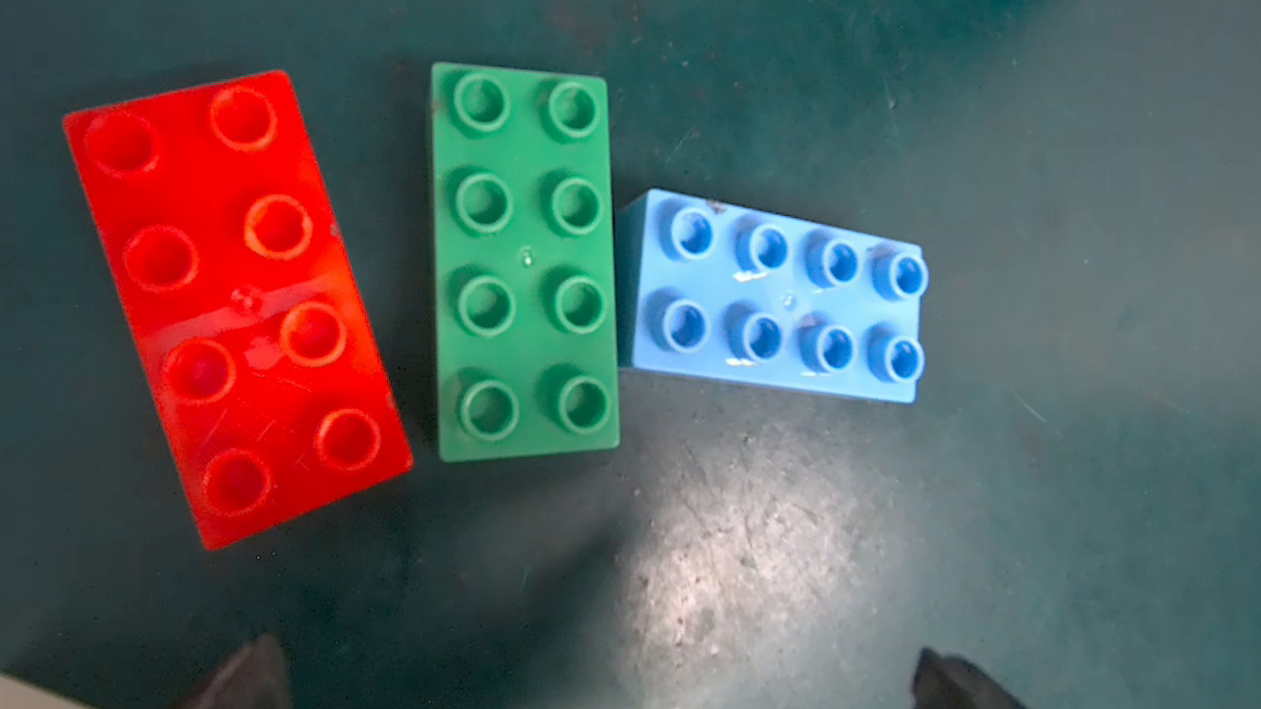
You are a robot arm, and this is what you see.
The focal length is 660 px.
If the light blue brick near [769, 300] is going to bump into the green brick near [522, 125] by moving sideways, it has to move which way in the picture, right or left?
A) left
B) right
Answer: A
If a flashlight at the light blue brick near [769, 300] were aimed straight at the green brick near [522, 125], which way across the photo would its beam point, right or left?
A) left
B) right
Answer: A
